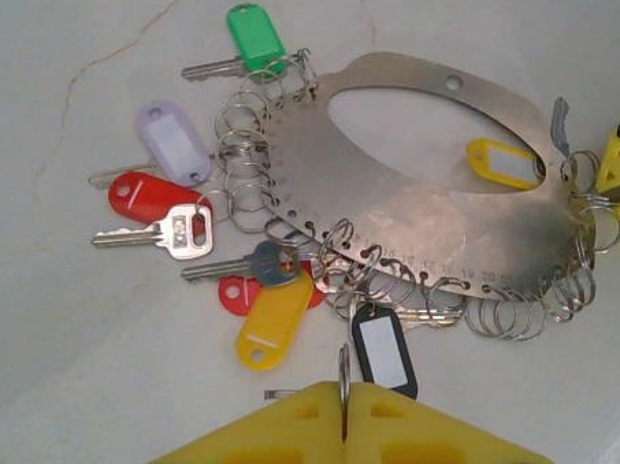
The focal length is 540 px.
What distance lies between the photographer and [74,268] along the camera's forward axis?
24.2cm

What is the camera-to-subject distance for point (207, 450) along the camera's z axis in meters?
0.07

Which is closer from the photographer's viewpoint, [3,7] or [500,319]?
[500,319]

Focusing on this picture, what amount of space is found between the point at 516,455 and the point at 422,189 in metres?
0.20

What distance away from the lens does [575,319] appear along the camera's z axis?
0.25m

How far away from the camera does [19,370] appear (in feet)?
0.75

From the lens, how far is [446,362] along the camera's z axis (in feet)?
0.78

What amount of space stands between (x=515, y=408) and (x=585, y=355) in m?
0.04

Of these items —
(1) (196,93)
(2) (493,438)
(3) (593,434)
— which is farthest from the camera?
(1) (196,93)

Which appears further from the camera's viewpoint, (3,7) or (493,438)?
(3,7)

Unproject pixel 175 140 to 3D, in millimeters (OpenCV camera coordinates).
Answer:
(-64, -44, 261)

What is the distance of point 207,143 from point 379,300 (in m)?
0.11

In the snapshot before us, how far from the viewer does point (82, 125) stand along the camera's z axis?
26.2 centimetres

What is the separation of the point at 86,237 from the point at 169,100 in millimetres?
78

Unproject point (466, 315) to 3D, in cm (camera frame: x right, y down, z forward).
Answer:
(7.1, 3.8, 24.4)

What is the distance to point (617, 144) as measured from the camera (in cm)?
23.9

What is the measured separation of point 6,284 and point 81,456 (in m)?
0.08

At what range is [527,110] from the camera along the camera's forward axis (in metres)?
0.28

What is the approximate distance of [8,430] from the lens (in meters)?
0.22

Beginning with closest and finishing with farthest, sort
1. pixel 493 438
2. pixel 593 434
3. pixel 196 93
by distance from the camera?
pixel 493 438 → pixel 593 434 → pixel 196 93

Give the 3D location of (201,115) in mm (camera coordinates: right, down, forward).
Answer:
(-53, -58, 267)

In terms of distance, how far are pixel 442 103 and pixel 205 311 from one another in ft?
0.52
